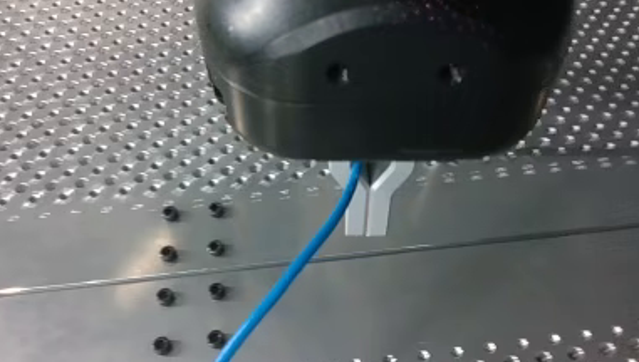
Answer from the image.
Operator: Tell me the distance between the camera and pixel <20, 349>. Use m. Just the number.
Robot: 0.292
Operator: Depth-wise, how much farther is pixel <403, 223> than pixel <492, 359> (m)? Just the number.
Robot: 0.054
Operator: Which is at less depth: pixel <150, 82> or pixel <453, 344>?
Robot: pixel <453, 344>
Operator: Quick one: depth of pixel <279, 275> (m)? Just the number.
Robot: 0.322
Operator: How far does the camera sit from pixel <176, 238> (m)? Just the number.
Robot: 0.336
Operator: Distance from pixel <453, 344> to pixel <176, 238> (m)? Just the number.
Robot: 0.187
